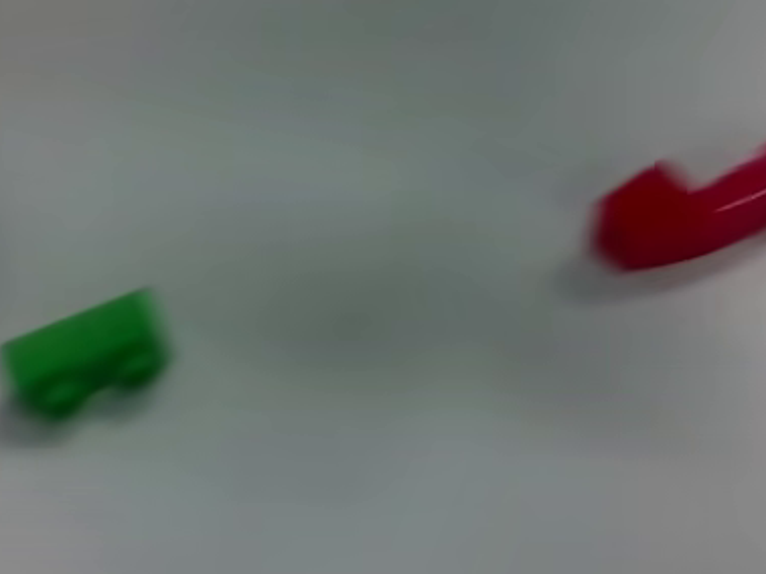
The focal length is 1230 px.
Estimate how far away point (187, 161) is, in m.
0.27
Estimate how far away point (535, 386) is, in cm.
23.6
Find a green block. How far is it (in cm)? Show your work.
Pixel: (108, 345)
Opposite edges: (13, 389), (158, 331)
Size in the image = √((158 - 13)² + (389 - 331)²) = 156 px
True size ≈ 3.0 cm
Distance = focal length × true size / size in the image = 1230 × 3.0 / 156 = 23.7 cm
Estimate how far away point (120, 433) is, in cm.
24.2
